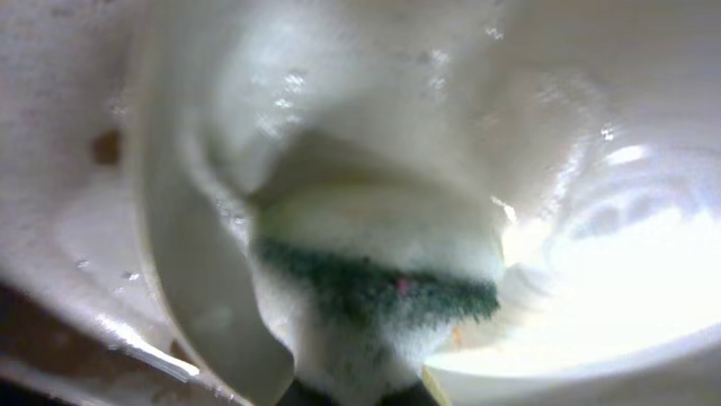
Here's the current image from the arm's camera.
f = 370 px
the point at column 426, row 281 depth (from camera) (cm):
7
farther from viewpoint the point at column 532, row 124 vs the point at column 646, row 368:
point at column 646, row 368
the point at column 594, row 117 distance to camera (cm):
6
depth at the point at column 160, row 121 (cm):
6
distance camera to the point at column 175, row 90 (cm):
6
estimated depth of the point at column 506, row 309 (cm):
10
